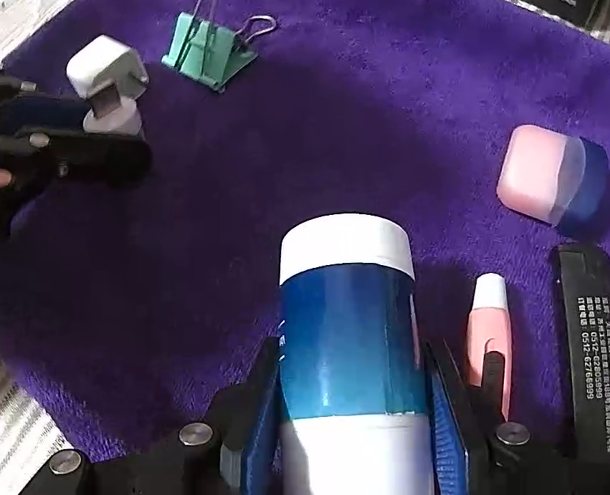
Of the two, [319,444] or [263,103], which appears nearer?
[319,444]

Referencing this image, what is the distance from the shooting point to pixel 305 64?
184mm

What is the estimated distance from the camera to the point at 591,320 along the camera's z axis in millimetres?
110

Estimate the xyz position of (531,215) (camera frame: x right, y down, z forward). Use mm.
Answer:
(76, -11, 134)

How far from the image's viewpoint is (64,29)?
19.4 cm

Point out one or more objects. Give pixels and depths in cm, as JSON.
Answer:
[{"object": "black stick", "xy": [589, 325], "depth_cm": 10.9}, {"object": "white cap", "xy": [348, 245], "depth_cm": 10.3}, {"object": "pink pen", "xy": [485, 325], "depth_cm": 11.3}]

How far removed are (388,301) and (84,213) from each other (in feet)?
0.430

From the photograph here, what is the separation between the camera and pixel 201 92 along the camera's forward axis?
18.4 centimetres

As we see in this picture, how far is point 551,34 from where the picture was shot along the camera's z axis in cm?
14.0

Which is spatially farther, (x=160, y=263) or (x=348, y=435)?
(x=160, y=263)

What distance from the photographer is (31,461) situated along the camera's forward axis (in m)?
0.127

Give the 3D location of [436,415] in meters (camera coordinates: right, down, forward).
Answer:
(0.029, 0.038, 0.091)

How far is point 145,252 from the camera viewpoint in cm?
15.3

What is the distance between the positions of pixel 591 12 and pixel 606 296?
0.573 feet

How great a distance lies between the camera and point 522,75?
0.507ft

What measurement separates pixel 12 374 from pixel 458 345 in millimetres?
133

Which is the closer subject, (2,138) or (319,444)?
(319,444)

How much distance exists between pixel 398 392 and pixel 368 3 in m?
0.166
